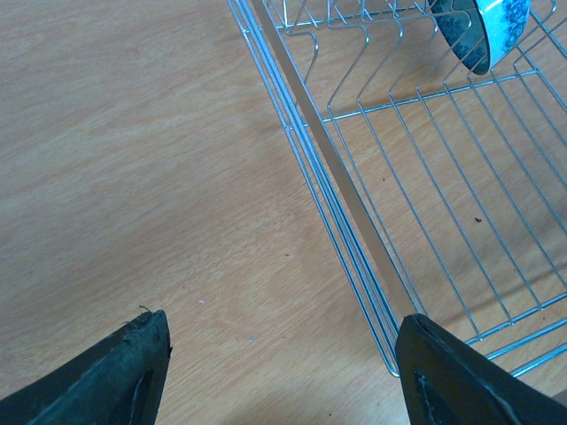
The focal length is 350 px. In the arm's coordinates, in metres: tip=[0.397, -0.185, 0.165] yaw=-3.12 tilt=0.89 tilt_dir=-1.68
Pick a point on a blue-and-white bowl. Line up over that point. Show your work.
Blue-and-white bowl: pixel (499, 21)
Going straight down, the gripper lands at: (247, 352)
Error right in the picture ≈ 0.168 m
Error up in the picture ≈ 0.226 m
Picture right, in the arm's axes = (cos(yaw), sin(yaw)) = (cos(-3.12), sin(-3.12)) = (-1.000, -0.022)
Picture up, in the arm's axes = (-sin(yaw), cos(yaw)) = (0.022, -1.000)
Move = error right × picture right + error up × picture up = 0.168 × (-1.000, -0.022) + 0.226 × (0.022, -1.000) = (-0.163, -0.230) m
Target = tip + move = (0.397, -0.185) + (-0.163, -0.230) = (0.234, -0.415) m
Distance to move = √((-0.163)² + (-0.230)²) = 0.282 m
Lined up before moving (within 0.02 m)? 0.282 ≥ 0.02, so no
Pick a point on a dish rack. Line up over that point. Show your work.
Dish rack: pixel (431, 161)
Going straight down, the gripper lands at: (247, 352)
Error right in the picture ≈ 0.161 m
Error up in the picture ≈ 0.166 m
Picture right, in the arm's axes = (cos(yaw), sin(yaw)) = (cos(-3.12), sin(-3.12)) = (-1.000, -0.022)
Picture up, in the arm's axes = (-sin(yaw), cos(yaw)) = (0.022, -1.000)
Move = error right × picture right + error up × picture up = 0.161 × (-1.000, -0.022) + 0.166 × (0.022, -1.000) = (-0.157, -0.170) m
Target = tip + move = (0.397, -0.185) + (-0.157, -0.170) = (0.240, -0.355) m
Distance to move = √((-0.157)² + (-0.170)²) = 0.231 m
Lined up before moving (within 0.02 m)? 0.231 ≥ 0.02, so no
